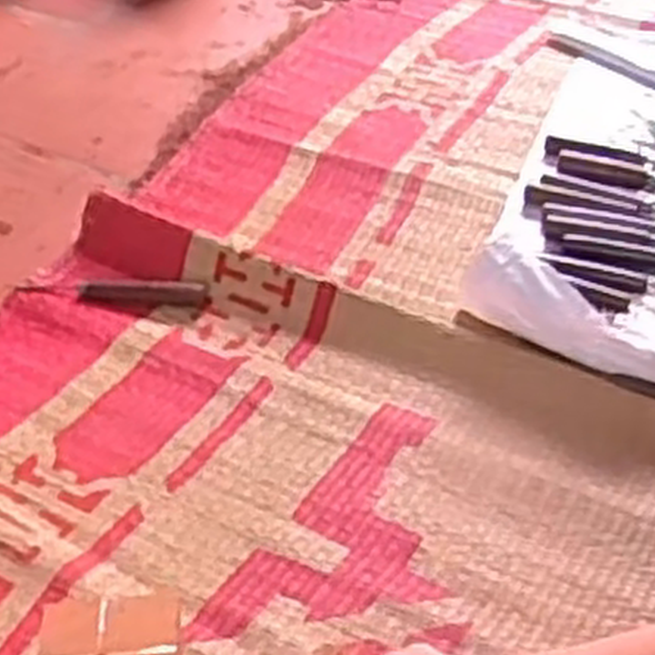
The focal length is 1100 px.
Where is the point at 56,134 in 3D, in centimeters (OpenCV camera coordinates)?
(-29.9, -21.5, 126.2)

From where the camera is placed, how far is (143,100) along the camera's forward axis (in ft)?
4.20

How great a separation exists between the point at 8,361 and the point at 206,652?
359 millimetres

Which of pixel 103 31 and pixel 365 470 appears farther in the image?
pixel 103 31

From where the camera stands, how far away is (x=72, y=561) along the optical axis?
0.82 m

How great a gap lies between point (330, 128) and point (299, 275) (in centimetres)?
28.4

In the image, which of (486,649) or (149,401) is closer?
(486,649)

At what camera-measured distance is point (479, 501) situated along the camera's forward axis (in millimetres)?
819

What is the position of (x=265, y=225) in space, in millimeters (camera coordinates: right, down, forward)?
(-61, -102, 1114)

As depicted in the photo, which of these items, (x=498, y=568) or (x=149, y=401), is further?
(x=149, y=401)

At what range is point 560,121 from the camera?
1151 millimetres

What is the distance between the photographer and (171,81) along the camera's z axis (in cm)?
130.6

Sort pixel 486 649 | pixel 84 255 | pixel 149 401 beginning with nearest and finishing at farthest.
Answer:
pixel 486 649, pixel 149 401, pixel 84 255

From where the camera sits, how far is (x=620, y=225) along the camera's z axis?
1.02 m

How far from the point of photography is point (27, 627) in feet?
2.59

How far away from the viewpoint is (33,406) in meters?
0.94

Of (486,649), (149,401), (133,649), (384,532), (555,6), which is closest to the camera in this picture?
(133,649)

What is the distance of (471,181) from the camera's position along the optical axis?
1.11 meters

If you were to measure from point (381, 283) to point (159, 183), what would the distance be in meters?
0.29

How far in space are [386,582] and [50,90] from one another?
0.80 m

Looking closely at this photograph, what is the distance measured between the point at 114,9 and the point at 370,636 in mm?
1001

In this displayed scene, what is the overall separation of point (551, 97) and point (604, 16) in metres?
0.19

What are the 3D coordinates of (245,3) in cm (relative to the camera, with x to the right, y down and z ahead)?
(-10.6, -42.4, 145.4)
